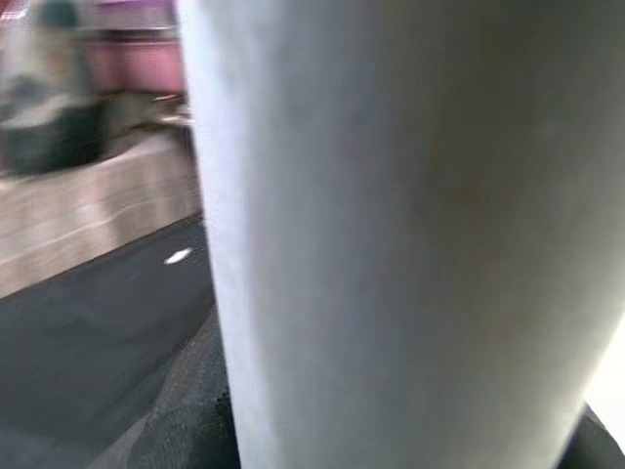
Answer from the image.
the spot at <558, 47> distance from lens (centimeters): 3.6
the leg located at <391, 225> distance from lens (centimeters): 4.4
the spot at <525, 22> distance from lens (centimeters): 3.5
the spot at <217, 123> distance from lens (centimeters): 4.7
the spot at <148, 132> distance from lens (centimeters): 79.0
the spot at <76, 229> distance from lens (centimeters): 66.5
